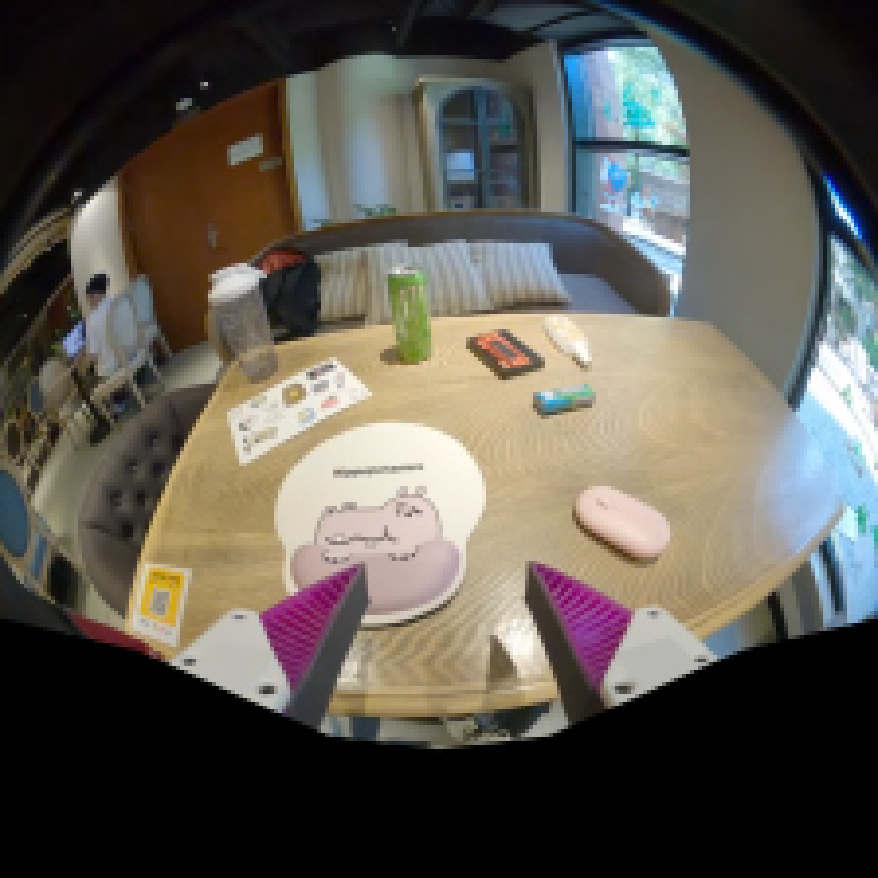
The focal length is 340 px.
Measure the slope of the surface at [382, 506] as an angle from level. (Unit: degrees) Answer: 2 degrees.
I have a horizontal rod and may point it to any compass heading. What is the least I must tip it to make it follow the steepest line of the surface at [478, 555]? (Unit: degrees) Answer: 0 degrees.
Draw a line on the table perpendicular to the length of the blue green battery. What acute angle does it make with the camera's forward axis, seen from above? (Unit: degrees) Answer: 8 degrees.
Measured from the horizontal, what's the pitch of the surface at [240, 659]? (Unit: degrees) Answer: 41 degrees.
